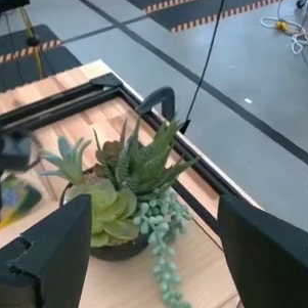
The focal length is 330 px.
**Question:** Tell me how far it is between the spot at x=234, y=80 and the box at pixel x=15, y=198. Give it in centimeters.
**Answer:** The distance is about 215.0 centimeters.

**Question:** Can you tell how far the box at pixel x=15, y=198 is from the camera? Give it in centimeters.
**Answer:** It's roughly 56.7 centimeters from the lens.

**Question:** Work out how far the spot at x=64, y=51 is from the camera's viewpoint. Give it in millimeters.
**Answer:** I'd estimate 2802 millimeters.

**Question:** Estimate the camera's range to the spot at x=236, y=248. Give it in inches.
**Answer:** 3.8 inches or so.

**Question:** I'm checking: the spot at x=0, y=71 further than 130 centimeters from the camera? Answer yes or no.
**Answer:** Yes.

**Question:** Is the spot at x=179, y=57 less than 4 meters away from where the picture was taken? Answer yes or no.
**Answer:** Yes.

